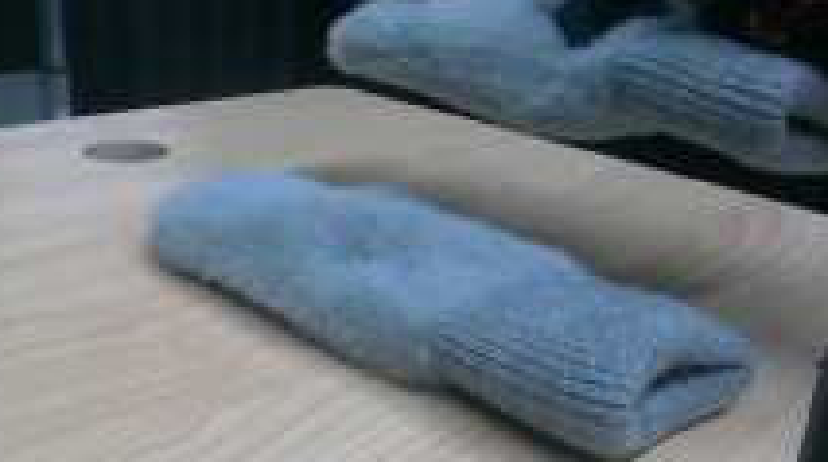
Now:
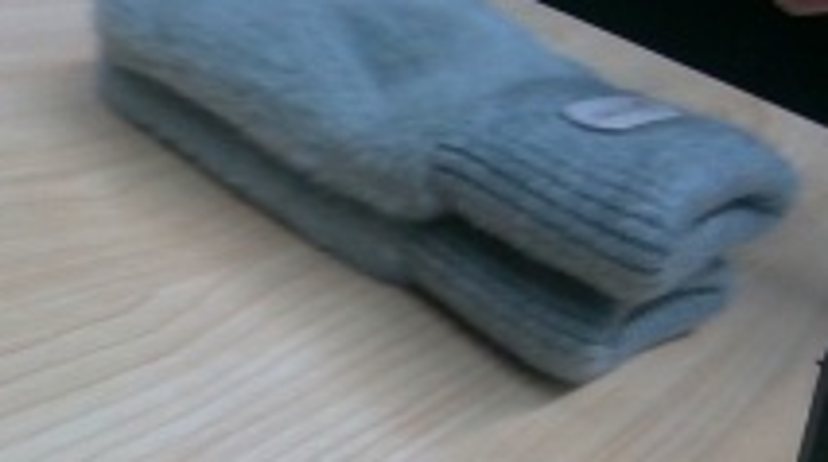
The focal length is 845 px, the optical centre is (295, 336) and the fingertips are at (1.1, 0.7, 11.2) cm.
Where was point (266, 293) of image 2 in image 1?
[313, 411]
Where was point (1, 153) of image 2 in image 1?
[68, 314]
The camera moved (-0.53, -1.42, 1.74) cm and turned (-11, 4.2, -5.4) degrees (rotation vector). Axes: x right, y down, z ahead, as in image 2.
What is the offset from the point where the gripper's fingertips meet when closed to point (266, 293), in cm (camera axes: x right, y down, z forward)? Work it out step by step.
In image 1: (313, 411)
Lens distortion: small
Corrected for the turn = (313, 411) rotated by (11, -4.2, 5.4) degrees = (251, 247)
Disparity in y = 247 - 293 = -46 px
Pixels from centre = 247 - 336 = -89 px
Depth = (focal length * move down - pixels from centre * move ahead) / disparity = (845 * (-1.42) - (-89) * 1.74) / (-46) = (-1199.9 - (-154.86)) / (-46) = -1045.04 / (-46) = 22.7 cm
Right of the camera = (x - centre x) * depth / focal length = (266 - 295) * 22.7 / 845 = -0.8 cm
Down from the camera = (y - centre y) * depth / focal length = (293 - 336) * 22.7 / 845 = -1.2 cm
Offset = (right, down, depth) - fingertips = (-0.8, -1.2, 22.7) - (1.1, 0.7, 11.2) = (-1.9, -1.9, 11.5) cm
Between the fingers? no
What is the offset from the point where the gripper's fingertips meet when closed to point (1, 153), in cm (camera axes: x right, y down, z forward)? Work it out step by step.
In image 1: (68, 314)
Lens distortion: small
Corrected for the turn = (68, 314) rotated by (11, -4.2, 5.4) degrees = (4, 121)
Disparity in y = 121 - 153 = -32 px
Pixels from centre = 121 - 336 = -215 px
Depth = (focal length * move down - pixels from centre * move ahead) / disparity = (845 * (-1.42) - (-215) * 1.74) / (-32) = (-1199.9 - (-374.1)) / (-32) = -825.8 / (-32) = 25.8 cm
Right of the camera = (x - centre x) * depth / focal length = (1 - 295) * 25.8 / 845 = -9.0 cm
Down from the camera = (y - centre y) * depth / focal length = (153 - 336) * 25.8 / 845 = -5.6 cm
Offset = (right, down, depth) - fingertips = (-9.0, -5.6, 25.8) - (1.1, 0.7, 11.2) = (-10.1, -6.3, 14.6) cm
Between the fingers? no
